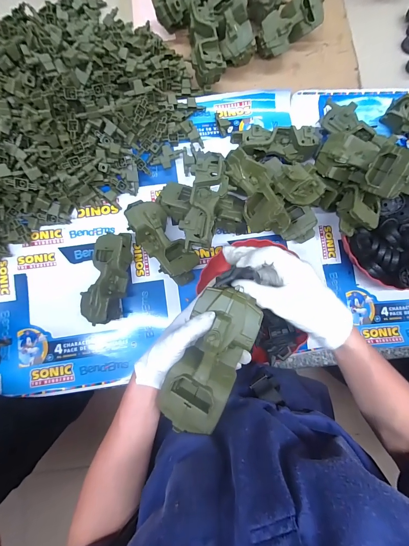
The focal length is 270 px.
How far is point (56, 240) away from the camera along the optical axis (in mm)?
589

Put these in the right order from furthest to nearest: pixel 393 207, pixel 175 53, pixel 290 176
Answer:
1. pixel 175 53
2. pixel 393 207
3. pixel 290 176

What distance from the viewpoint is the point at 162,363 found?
32.3 cm

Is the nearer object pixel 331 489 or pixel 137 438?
pixel 331 489

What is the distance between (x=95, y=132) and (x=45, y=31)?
186 mm

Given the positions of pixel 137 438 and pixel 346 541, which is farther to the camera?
pixel 137 438

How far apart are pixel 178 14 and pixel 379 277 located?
28.95 inches

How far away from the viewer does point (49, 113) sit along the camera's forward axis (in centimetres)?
52.8

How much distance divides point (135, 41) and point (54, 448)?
0.945m

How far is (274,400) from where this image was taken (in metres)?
0.357

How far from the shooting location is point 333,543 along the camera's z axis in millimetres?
171

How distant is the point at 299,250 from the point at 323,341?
1.069ft

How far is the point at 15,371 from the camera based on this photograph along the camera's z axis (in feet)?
1.795

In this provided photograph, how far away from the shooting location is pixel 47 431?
0.598m

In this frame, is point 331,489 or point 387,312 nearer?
point 331,489

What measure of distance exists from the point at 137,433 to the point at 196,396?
0.085 meters

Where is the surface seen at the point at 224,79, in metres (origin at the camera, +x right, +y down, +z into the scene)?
(0.049, -0.464, 0.638)

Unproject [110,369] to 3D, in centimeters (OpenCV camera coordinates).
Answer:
(-19.6, 20.1, 55.4)

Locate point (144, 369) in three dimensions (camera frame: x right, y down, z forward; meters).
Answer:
(-0.074, 0.119, 0.327)

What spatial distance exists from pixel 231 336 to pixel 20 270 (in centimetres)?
50.9

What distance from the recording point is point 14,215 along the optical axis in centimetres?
56.5

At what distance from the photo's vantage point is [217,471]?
0.794 ft

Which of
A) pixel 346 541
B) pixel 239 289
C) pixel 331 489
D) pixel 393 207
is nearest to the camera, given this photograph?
pixel 346 541
